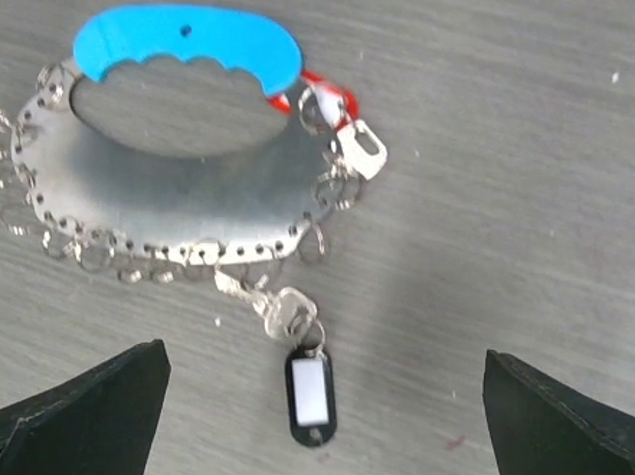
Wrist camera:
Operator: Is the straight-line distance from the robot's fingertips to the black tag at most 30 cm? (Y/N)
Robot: Y
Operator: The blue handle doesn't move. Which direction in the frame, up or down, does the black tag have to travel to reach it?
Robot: up
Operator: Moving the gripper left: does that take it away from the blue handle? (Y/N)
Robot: N
